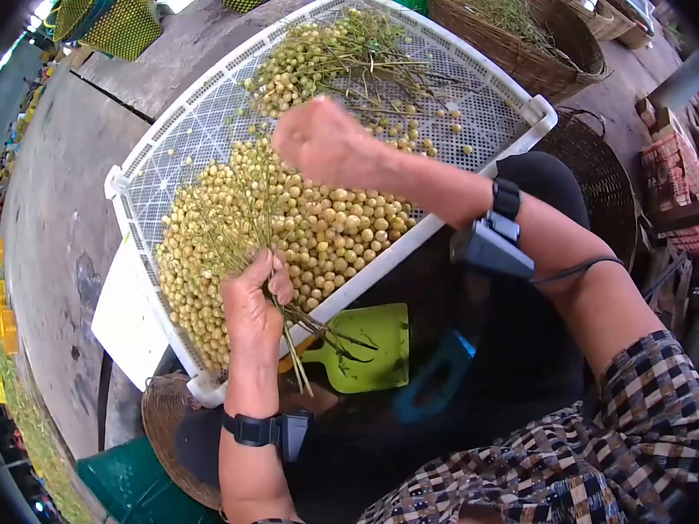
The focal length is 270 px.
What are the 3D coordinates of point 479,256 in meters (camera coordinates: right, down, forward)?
(0.091, -0.004, 0.172)

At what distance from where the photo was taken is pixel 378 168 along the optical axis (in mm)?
197

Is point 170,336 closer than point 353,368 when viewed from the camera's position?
Yes

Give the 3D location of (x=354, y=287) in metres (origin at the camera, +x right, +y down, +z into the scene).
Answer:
(0.007, 0.033, 0.356)

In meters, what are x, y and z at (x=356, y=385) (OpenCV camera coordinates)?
(0.019, 0.335, 0.677)

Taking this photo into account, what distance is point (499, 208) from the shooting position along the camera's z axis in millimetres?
186

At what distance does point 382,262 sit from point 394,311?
365 mm

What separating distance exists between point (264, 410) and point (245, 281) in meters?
0.14

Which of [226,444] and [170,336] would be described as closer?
[226,444]

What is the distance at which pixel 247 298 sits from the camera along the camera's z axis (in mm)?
255

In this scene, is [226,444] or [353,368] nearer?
[226,444]

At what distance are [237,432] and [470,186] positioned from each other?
33.1cm

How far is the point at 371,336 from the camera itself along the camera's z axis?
702 millimetres

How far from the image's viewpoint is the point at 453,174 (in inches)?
7.50

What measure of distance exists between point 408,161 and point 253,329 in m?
0.21

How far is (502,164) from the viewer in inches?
12.54

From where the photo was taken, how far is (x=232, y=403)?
242mm

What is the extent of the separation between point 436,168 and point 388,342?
0.58 meters

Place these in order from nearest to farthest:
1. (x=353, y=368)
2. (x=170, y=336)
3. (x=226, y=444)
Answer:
(x=226, y=444) → (x=170, y=336) → (x=353, y=368)

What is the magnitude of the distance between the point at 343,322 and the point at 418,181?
0.56 metres

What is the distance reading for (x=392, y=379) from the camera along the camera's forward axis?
681 mm

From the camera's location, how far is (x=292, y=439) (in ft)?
0.81

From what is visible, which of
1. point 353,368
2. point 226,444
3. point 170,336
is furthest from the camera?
point 353,368
